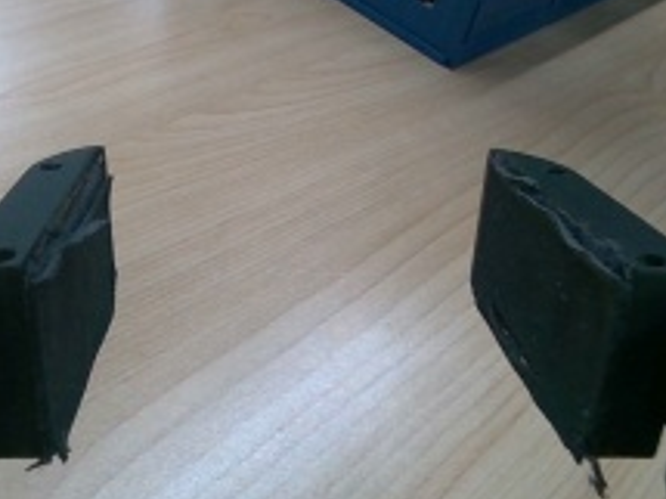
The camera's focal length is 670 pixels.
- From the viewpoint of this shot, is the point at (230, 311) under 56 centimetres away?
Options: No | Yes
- Yes
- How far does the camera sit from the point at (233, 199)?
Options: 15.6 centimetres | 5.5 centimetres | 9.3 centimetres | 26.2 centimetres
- 26.2 centimetres
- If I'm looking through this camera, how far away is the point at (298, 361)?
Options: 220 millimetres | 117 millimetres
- 220 millimetres
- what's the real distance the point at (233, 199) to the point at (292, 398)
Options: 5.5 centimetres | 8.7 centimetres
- 8.7 centimetres
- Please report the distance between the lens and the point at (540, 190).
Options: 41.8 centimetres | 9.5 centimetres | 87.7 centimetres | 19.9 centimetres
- 9.5 centimetres
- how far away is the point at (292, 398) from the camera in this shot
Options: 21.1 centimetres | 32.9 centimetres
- 21.1 centimetres
